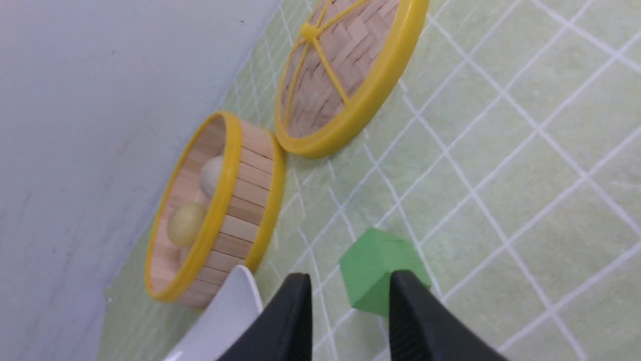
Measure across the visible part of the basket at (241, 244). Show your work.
Real span ≈ 17.1 cm
Edge pixels: (183, 304), (252, 124)
Span in pixels = √((252 − 183)² + (304 − 124)²) = 193 px
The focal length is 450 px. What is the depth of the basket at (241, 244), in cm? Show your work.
Distance = focal length × real span ÷ span in pixels = 450 × 17.1 ÷ 193 = 39.9 cm
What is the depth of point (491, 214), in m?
0.220
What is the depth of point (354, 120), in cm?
32.4
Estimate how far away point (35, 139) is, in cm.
64.2
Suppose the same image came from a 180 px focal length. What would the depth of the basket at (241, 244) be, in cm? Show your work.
Distance = focal length × real span ÷ span in pixels = 180 × 17.1 ÷ 193 = 15.9 cm
